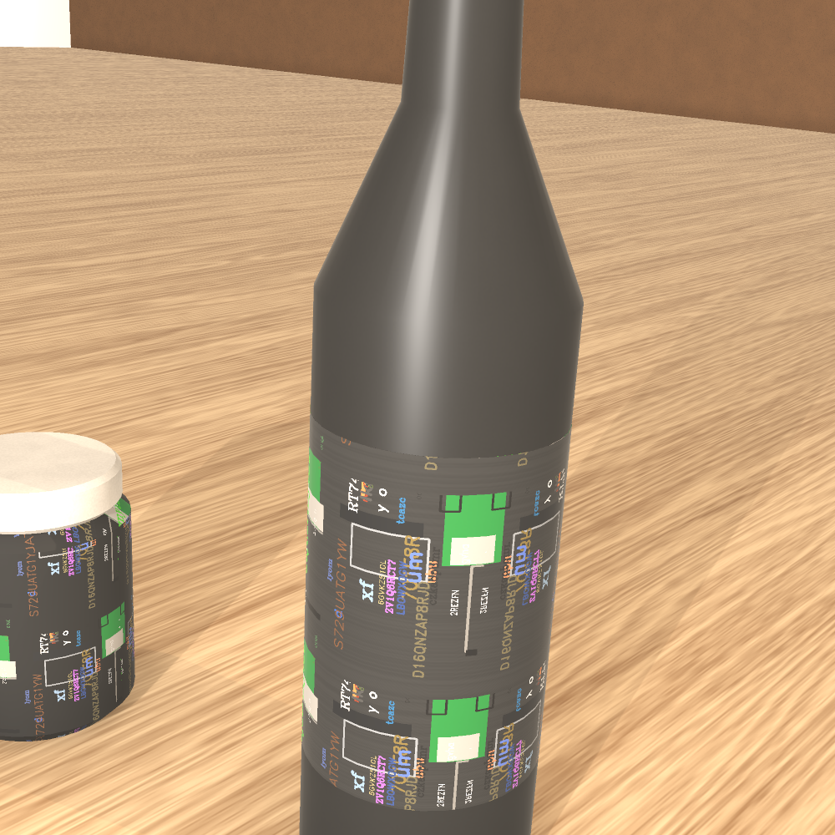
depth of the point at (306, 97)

Approximately 333.6 centimetres.

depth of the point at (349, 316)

Approximately 31.8 centimetres.

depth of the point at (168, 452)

Approximately 72.7 centimetres.

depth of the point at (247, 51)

Approximately 449.8 centimetres.

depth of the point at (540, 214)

Approximately 32.1 centimetres.

